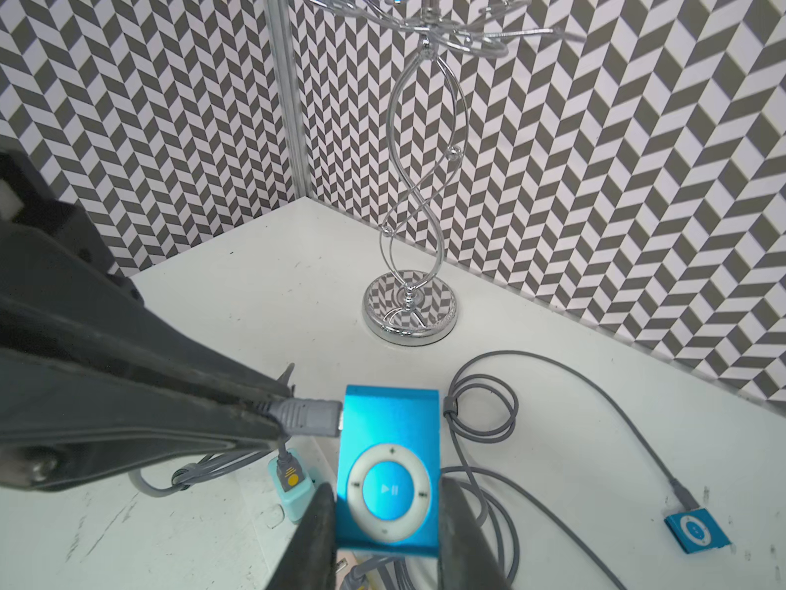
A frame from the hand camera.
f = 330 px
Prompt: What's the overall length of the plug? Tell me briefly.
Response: close to 2.3 cm

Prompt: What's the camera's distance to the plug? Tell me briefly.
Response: It's about 10.7 cm away.

